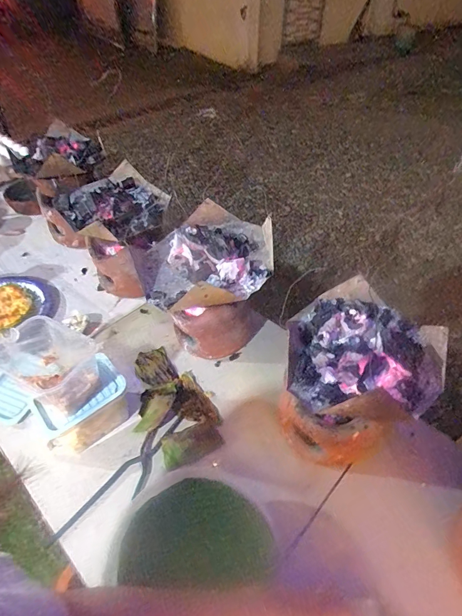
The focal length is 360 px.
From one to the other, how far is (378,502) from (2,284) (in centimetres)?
98.2

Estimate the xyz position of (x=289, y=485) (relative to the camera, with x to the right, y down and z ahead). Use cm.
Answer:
(10.4, 31.5, 63.5)

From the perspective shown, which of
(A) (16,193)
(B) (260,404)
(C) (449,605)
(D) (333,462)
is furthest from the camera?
(A) (16,193)

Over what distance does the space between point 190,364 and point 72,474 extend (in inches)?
12.13

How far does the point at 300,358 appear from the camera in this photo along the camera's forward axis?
1.808ft

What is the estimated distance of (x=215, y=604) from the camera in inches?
15.95

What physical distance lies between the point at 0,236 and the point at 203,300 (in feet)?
2.930

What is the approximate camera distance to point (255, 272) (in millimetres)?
691

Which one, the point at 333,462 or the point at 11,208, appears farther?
the point at 11,208

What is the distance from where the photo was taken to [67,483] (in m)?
0.634

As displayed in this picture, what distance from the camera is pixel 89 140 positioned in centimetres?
101.2

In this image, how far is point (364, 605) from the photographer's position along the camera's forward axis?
0.478 m

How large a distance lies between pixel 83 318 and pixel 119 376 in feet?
0.877

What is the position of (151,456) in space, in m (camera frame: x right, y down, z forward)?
(-0.146, 0.271, 0.654)

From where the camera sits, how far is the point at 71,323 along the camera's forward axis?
2.800 feet

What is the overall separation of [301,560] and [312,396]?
265mm

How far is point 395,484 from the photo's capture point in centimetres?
61.9

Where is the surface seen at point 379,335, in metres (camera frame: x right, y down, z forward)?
(0.231, 0.043, 0.557)

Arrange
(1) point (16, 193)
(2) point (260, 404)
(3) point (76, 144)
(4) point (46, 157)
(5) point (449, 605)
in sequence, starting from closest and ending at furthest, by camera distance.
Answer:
(5) point (449, 605)
(2) point (260, 404)
(4) point (46, 157)
(3) point (76, 144)
(1) point (16, 193)

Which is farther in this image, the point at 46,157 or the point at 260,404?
the point at 46,157

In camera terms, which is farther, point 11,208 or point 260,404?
point 11,208

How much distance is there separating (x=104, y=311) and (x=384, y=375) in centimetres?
68.3

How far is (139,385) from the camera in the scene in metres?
0.769
